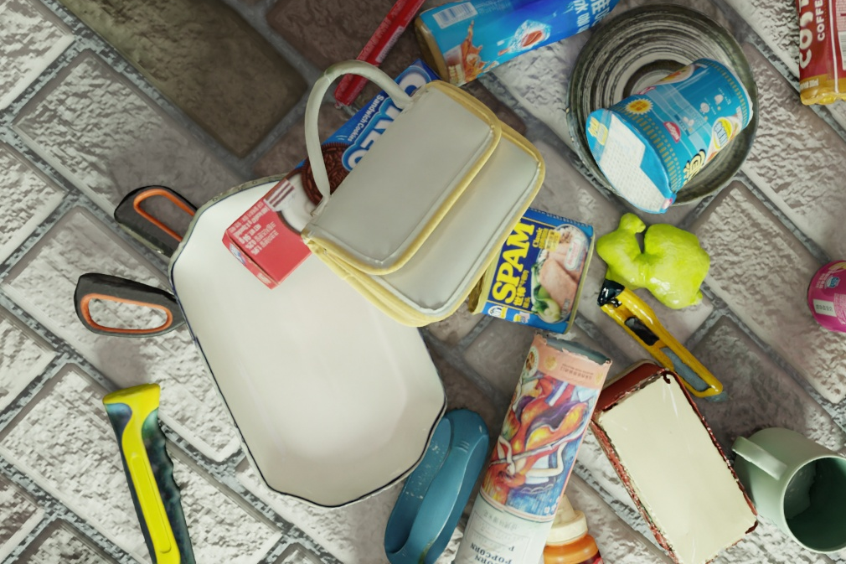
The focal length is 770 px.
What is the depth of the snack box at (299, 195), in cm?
59.9
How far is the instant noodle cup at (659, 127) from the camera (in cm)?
63.1
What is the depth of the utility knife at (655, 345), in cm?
68.8
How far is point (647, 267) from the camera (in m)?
0.669
